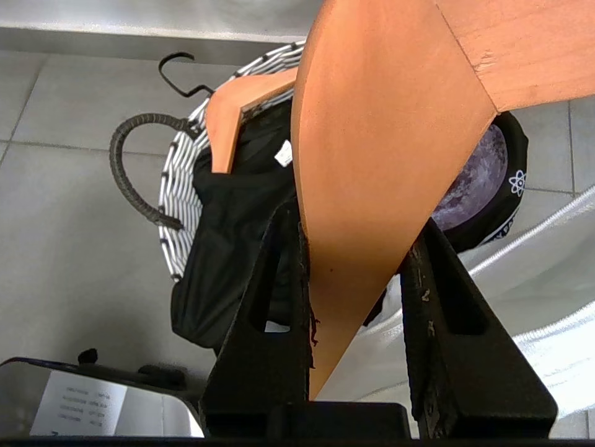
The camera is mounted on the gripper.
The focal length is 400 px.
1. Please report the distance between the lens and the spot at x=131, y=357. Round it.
approximately 74 centimetres
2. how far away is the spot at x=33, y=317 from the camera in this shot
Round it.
approximately 79 centimetres
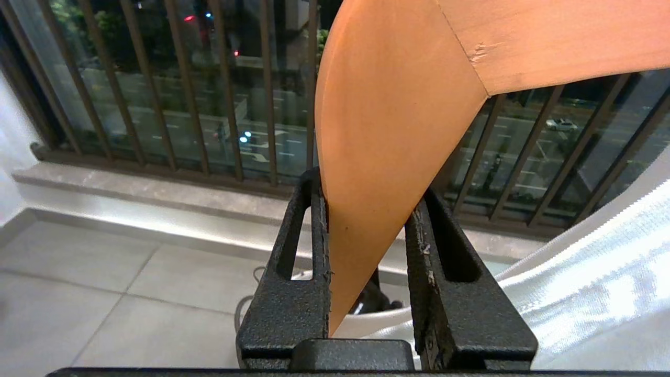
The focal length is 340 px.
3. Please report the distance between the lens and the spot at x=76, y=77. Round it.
approximately 106 centimetres
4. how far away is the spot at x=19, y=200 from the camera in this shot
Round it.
approximately 136 centimetres
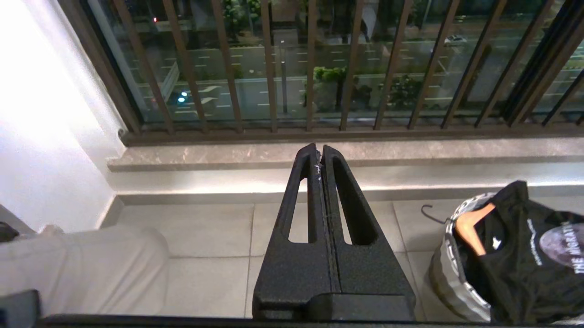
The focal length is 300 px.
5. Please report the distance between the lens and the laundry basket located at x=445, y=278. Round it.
approximately 85 centimetres
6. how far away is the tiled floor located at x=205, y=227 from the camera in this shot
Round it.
approximately 121 centimetres
